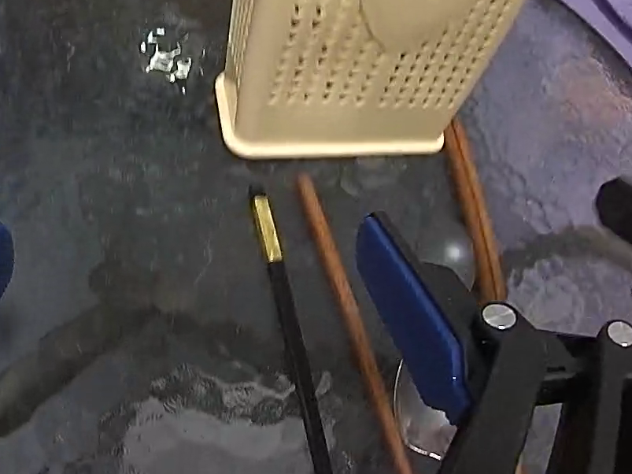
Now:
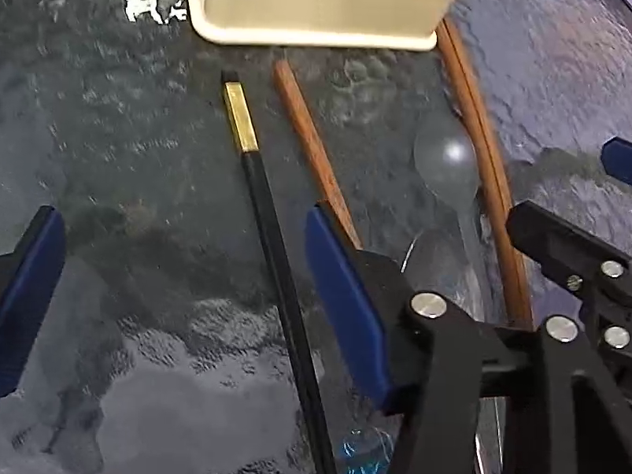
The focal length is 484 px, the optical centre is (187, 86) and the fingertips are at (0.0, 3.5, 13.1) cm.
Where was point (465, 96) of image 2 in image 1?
[467, 196]
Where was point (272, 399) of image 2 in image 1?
[288, 461]
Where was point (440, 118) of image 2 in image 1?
[443, 220]
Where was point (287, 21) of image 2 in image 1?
[308, 137]
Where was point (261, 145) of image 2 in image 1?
[284, 252]
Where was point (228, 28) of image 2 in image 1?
[255, 145]
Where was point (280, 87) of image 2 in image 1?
[302, 199]
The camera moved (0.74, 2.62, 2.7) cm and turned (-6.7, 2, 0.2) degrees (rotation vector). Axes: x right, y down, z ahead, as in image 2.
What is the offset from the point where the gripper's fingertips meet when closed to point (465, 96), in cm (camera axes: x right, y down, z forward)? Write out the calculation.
Match in image 1: (467, 196)
Lens distortion: too large to triangulate
Depth by eye ≈ 20.8 cm
Right of the camera ≈ 13.6 cm
Down from the camera ≈ 0.5 cm
Offset = (right, down, depth) - fingertips = (13.6, 0.5, 20.8) - (0.0, 3.5, 13.1) = (13.6, -3.0, 7.7) cm
Between the fingers? no
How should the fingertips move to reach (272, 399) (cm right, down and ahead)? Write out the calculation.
Match in image 1: (288, 461)
Lens distortion: too large to triangulate
Depth by eye ≈ 12.2 cm
Right of the camera ≈ 2.6 cm
Down from the camera ≈ 9.4 cm
Offset = (right, down, depth) - fingertips = (2.6, 9.4, 12.2) - (0.0, 3.5, 13.1) = (2.6, 5.9, -0.9) cm
Between the fingers? no
